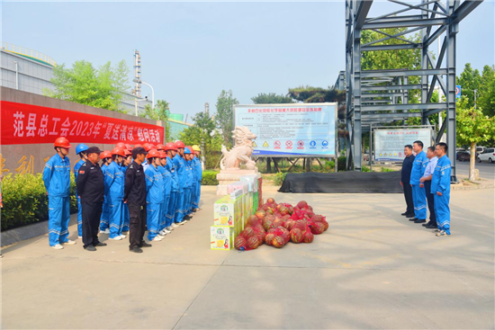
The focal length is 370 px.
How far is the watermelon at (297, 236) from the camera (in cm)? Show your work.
Edges: (296, 227), (296, 243)
Physical size ≈ 25.9 cm
Size in the image = 243 - 227 = 16 px
Depth = focal length × physical size / size in the image = 370 × 25.9 / 16 = 598.9 cm
